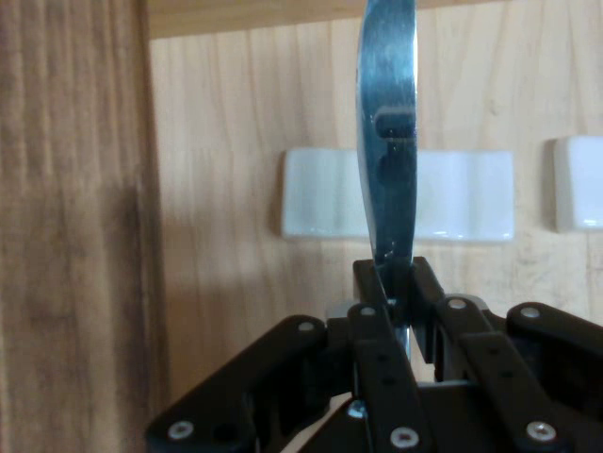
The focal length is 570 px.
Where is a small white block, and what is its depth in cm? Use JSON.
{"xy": [578, 155], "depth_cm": 25.8}
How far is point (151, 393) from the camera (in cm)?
17.6
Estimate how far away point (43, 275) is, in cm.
17.9
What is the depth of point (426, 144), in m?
0.276
